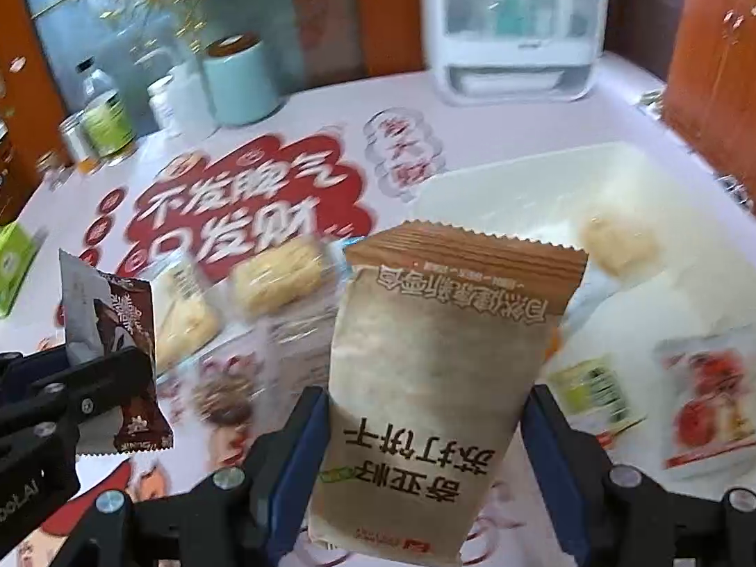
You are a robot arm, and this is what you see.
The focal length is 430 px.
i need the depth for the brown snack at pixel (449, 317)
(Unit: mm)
Around 109 mm.
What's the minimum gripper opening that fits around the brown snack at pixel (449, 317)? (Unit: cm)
Around 5.2 cm, I'd say.
